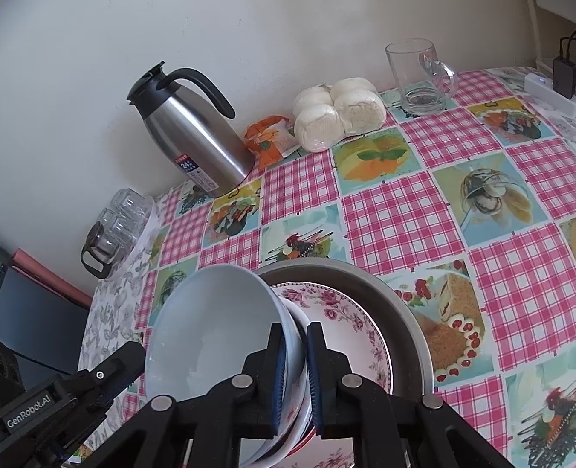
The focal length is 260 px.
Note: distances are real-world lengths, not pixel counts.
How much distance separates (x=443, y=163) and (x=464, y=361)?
0.781 feet

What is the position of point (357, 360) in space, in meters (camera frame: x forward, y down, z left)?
(0.187, 0.100, -0.055)

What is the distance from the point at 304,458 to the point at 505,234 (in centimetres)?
28.4

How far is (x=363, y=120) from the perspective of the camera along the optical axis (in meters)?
0.37

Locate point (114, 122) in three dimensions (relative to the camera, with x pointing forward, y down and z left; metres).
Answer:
(0.510, -0.294, 0.434)

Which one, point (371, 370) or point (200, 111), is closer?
point (371, 370)

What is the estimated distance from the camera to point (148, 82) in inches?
12.95

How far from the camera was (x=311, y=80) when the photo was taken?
0.47 meters

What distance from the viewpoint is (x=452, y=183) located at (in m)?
0.27

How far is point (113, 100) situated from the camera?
0.46 metres

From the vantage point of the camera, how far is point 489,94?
30.8cm

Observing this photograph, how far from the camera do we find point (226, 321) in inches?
6.05

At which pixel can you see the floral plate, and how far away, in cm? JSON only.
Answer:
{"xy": [343, 324], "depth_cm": 20.6}

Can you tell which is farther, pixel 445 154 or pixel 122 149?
pixel 122 149

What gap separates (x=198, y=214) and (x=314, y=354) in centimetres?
46.5

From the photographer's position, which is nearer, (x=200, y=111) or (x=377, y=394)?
(x=377, y=394)

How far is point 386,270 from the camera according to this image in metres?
0.25

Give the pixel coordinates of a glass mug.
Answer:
[418,75]

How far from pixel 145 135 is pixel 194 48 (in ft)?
0.83
